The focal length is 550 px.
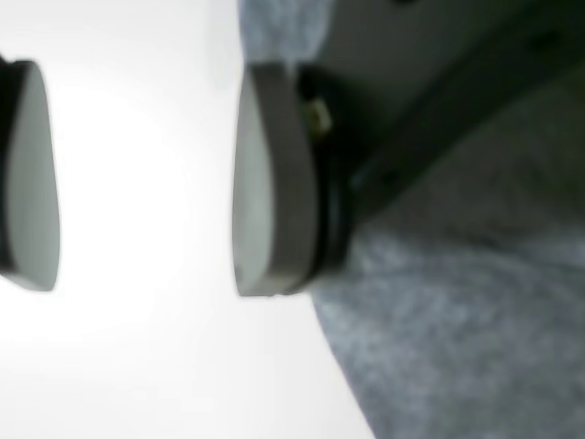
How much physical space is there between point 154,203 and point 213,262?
0.093ft

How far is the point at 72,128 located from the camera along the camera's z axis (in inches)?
7.24

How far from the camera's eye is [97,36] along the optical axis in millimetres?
180

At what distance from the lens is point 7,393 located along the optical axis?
0.641 feet

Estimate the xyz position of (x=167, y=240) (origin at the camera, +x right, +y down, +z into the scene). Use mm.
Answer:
(-41, 7, 186)

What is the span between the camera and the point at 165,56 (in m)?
0.18

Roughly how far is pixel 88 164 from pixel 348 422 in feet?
0.39

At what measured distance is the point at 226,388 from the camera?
191 millimetres

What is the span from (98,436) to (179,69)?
134 millimetres

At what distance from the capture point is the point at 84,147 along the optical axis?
7.25 inches

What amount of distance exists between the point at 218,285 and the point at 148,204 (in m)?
0.04

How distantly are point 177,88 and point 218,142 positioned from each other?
23mm

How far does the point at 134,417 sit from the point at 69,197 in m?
0.08

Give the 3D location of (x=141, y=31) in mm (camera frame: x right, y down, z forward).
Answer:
(-49, -64, 180)

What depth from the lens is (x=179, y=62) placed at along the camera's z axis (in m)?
0.18

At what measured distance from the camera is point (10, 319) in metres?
0.19

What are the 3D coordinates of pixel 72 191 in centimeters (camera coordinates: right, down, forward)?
(-7.6, -1.0, 18.6)

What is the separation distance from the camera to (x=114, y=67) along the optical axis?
181 mm
